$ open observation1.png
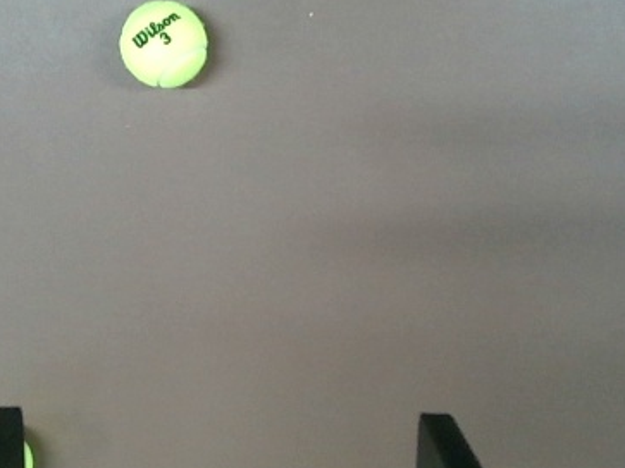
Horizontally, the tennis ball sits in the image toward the left.
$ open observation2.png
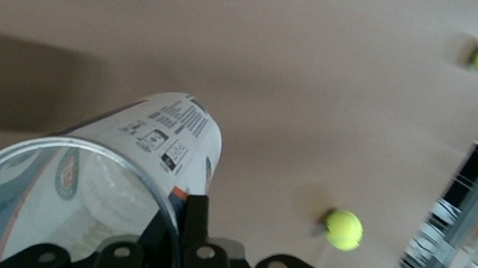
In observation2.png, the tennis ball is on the right.
